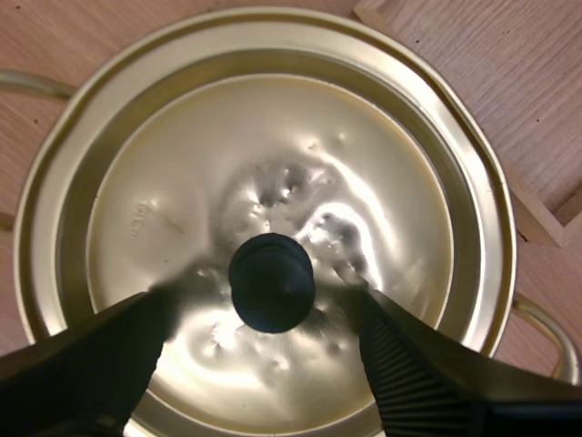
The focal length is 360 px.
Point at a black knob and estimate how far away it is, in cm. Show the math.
Location: (272, 283)
Edge pixels: (231, 289), (313, 276)
Apparent span = sqrt((313 - 231)**2 + (289 - 276)**2) = 83 px
Actual span ~ 2.3 cm
Depth = focal length * actual span / apparent span = 360 * 2.3 / 83 = 10.0 cm
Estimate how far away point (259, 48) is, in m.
0.114
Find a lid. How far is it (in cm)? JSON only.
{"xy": [382, 182], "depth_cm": 12.3}
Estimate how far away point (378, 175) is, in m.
0.123
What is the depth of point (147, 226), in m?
0.120
